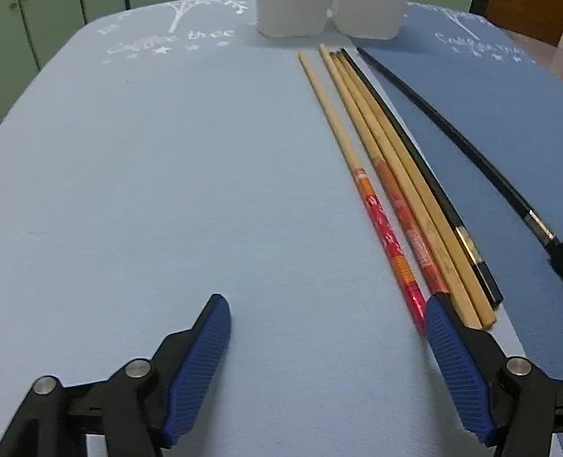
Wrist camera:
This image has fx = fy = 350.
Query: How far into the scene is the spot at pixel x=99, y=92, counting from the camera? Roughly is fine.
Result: Roughly 24 cm from the viewpoint.
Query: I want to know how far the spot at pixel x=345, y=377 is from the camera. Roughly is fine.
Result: 12 cm, roughly.
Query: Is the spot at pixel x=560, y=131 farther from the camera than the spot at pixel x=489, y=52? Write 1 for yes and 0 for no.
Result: 0
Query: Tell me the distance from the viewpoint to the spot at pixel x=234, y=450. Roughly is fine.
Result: That's 10 cm.
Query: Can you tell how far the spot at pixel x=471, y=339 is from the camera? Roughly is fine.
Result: 8 cm.
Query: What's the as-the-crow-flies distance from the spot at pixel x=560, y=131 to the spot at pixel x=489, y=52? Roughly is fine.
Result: Roughly 14 cm in a straight line.
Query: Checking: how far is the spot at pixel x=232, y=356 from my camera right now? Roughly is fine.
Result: Estimated at 12 cm.
